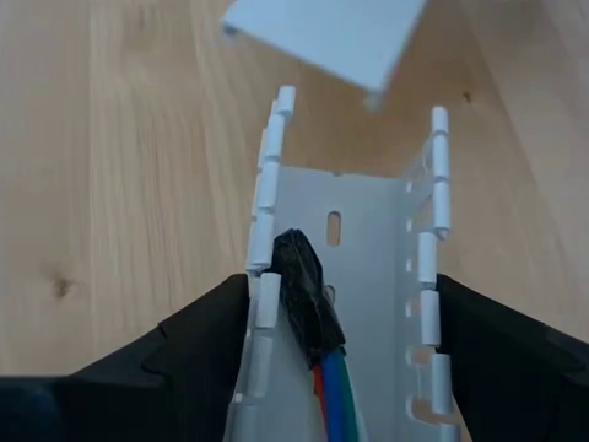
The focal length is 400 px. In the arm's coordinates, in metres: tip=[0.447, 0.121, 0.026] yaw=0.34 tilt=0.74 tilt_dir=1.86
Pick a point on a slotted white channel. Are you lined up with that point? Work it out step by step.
Slotted white channel: at (349, 251)
Where the gripper would land if it went straight down: (338, 304)
Gap right in the image ~ 0.004 m
Gap up in the image ~ 0.018 m
Image right, in the arm's axes = (cos(yaw), sin(yaw)) = (cos(0.34), sin(0.34)) = (0.943, 0.333)
Image up, in the arm's axes = (-sin(yaw), cos(yaw)) = (-0.333, 0.943)
Move = gap right * image right + gap up * image up = 0.004 * (0.943, 0.333) + 0.018 * (-0.333, 0.943) = (-0.002, 0.018) m
Target = tip + move = (0.447, 0.121) + (-0.002, 0.018) = (0.445, 0.139) m
Distance to move = sqrt((-0.002)**2 + 0.018**2) = 0.018 m
Lined up (within 0.02 m)? 0.018 < 0.02, so yes
